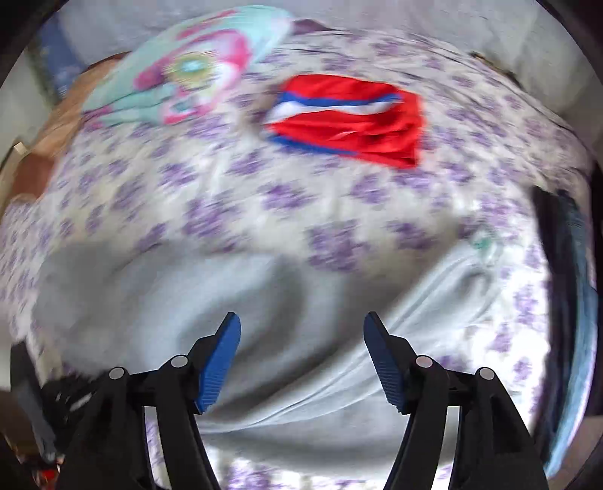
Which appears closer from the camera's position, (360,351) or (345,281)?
(360,351)

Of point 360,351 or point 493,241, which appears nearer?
point 360,351

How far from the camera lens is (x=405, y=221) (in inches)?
10.27

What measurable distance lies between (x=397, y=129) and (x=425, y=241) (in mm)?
158

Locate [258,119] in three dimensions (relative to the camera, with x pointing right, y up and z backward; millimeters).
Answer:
(-70, 218, -318)

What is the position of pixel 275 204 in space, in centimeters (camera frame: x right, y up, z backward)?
(-3.3, 6.2, -27.0)

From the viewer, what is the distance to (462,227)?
26.3 cm

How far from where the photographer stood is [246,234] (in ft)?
0.847

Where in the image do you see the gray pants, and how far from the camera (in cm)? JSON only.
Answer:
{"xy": [263, 301], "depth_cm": 21.2}

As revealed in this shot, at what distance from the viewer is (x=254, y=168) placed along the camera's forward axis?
0.288 metres

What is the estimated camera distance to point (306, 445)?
17.8 cm

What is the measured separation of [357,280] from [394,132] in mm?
210

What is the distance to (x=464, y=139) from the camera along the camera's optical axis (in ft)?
1.064

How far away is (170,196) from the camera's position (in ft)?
0.862

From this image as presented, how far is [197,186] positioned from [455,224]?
1.147 feet

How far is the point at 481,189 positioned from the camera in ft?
0.929

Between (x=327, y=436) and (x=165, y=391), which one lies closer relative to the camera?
(x=165, y=391)

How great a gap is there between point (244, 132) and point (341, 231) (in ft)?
0.706

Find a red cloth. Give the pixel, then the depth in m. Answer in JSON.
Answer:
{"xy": [351, 120], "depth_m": 0.276}
